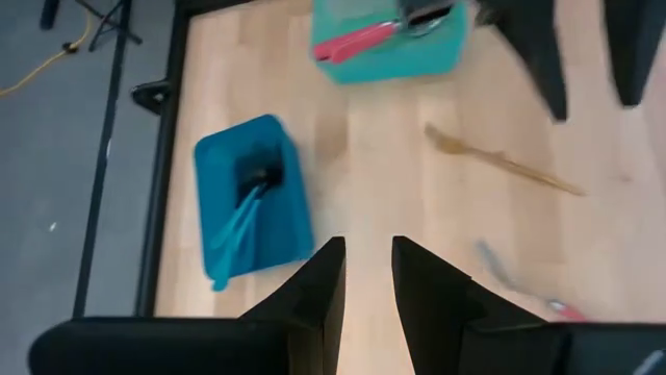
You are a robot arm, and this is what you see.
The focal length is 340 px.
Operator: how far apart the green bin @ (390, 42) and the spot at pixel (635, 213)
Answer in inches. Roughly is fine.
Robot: roughly 13 inches
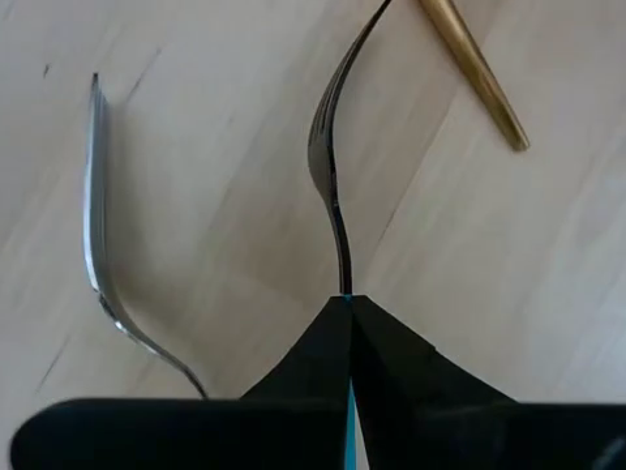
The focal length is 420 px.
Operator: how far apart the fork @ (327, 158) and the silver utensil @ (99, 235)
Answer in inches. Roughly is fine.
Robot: roughly 3 inches
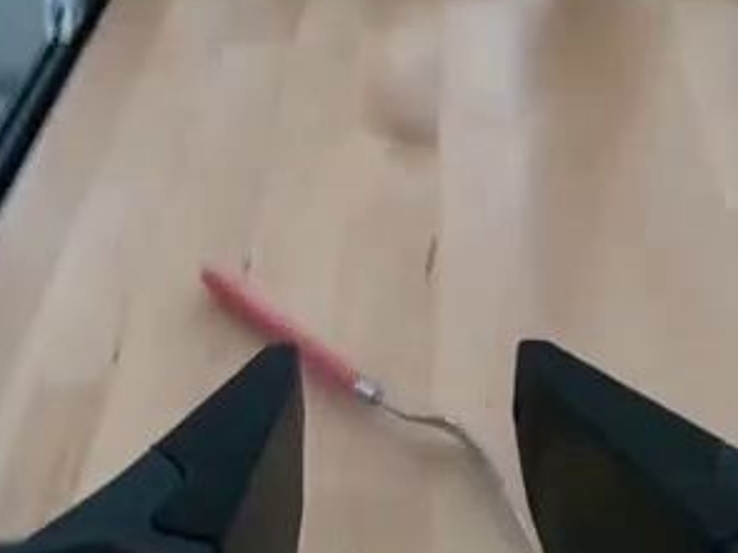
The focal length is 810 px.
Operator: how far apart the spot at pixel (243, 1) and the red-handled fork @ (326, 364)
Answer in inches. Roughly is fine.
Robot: roughly 12 inches
